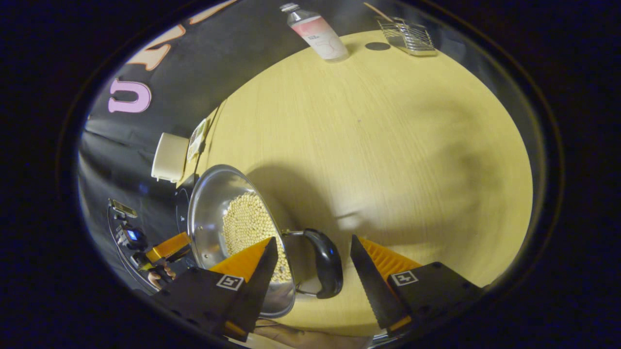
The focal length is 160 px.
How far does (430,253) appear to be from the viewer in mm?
118

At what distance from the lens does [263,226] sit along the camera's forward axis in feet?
0.758

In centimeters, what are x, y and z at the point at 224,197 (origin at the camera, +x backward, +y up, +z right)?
(-26.6, -4.2, -16.7)

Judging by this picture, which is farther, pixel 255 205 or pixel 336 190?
pixel 255 205

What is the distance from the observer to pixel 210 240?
0.259 meters

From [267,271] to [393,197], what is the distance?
0.151 meters

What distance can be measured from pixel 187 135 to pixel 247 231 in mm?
663

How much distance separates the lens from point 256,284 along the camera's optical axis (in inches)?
2.89

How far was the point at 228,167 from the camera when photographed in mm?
194

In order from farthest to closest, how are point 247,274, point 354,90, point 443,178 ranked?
point 354,90 > point 443,178 > point 247,274

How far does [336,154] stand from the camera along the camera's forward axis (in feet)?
0.650

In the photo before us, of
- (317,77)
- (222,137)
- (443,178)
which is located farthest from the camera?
(222,137)

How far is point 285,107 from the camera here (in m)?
0.264

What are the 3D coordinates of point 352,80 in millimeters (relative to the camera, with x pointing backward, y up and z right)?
(-202, 184, 69)

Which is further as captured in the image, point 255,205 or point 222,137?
point 222,137

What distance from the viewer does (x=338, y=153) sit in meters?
0.197

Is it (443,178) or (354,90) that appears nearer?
(443,178)

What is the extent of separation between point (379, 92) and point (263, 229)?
297 mm

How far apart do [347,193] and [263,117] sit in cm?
24.3

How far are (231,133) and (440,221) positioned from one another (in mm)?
459

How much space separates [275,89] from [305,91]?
98 millimetres

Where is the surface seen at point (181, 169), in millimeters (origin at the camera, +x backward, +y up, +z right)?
(-516, 44, -583)

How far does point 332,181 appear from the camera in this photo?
19.5cm
